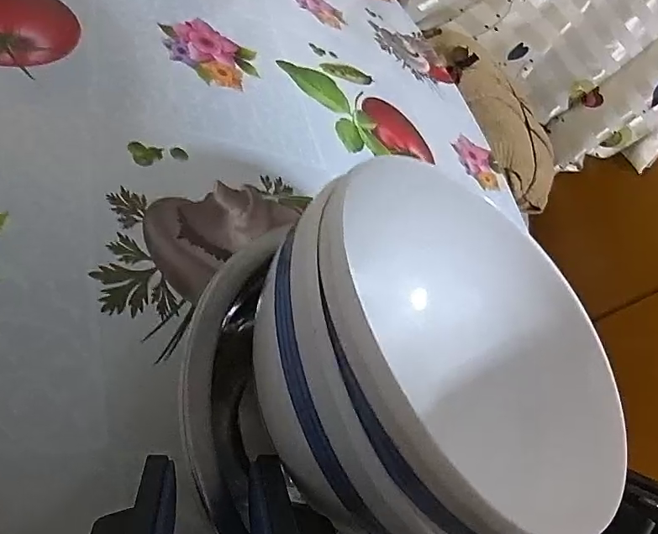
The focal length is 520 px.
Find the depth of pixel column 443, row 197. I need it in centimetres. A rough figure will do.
16 cm
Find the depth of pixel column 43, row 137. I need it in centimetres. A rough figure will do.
16 cm
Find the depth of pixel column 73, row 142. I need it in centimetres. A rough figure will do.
17 cm
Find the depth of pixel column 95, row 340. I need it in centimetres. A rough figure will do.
14 cm
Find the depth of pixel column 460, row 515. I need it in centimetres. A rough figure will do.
9 cm
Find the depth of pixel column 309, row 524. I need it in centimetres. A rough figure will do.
9 cm
